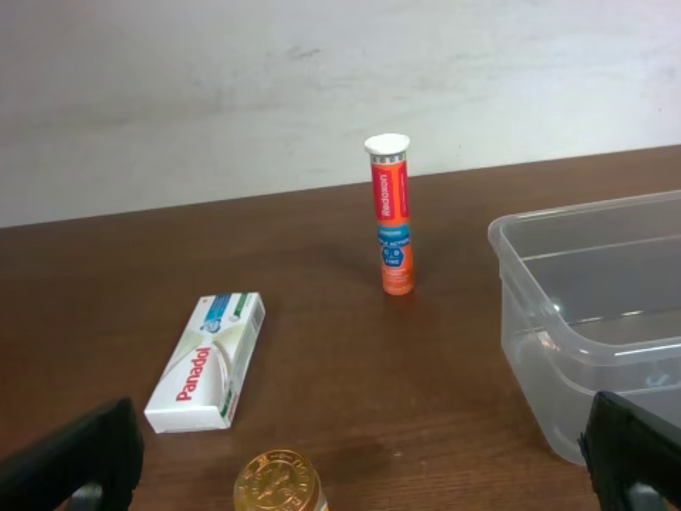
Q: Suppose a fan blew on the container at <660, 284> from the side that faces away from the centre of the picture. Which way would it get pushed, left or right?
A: left
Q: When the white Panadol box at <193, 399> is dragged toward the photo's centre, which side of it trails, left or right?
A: left
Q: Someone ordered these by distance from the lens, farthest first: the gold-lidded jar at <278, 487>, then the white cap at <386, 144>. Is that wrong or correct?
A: wrong
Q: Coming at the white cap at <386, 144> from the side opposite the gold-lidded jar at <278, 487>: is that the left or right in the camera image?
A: right
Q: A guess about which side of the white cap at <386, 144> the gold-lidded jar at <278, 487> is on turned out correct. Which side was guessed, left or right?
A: left
